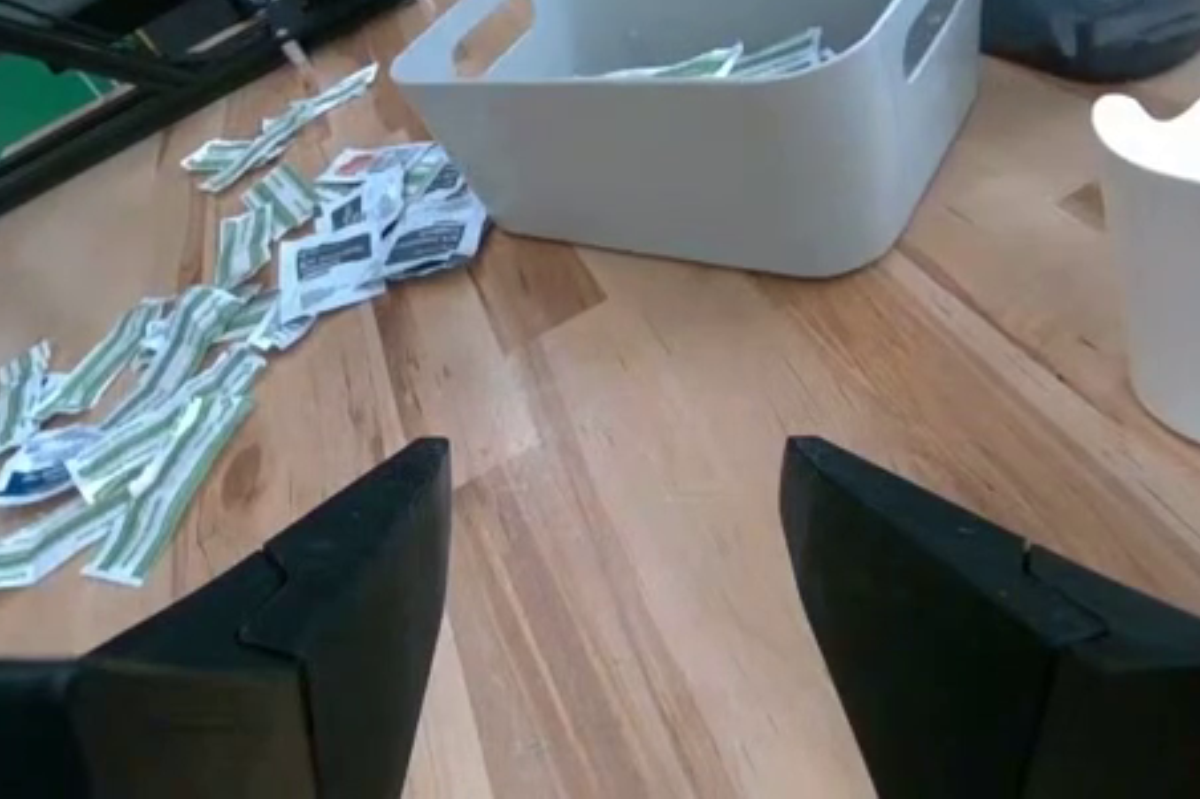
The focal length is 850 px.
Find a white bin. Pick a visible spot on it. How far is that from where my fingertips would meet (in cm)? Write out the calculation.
Where the fingertips would meet: at (626, 469), depth ≈ 10.9 cm
White bin: at (752, 173), depth ≈ 25.8 cm
Ahead = object depth - fingertip depth = 25.8 - 10.9 = 14.9 cm
Right of the fingertips ≈ 5.3 cm
Down from the fingertips ≈ -6.4 cm
Total distance = √(ahead² + right² + down²) = √(14.9² + 5.3² + (-6.4)²) = 17.1 cm
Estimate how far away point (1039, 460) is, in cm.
21.2
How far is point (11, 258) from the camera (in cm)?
59.2
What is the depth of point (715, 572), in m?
0.224
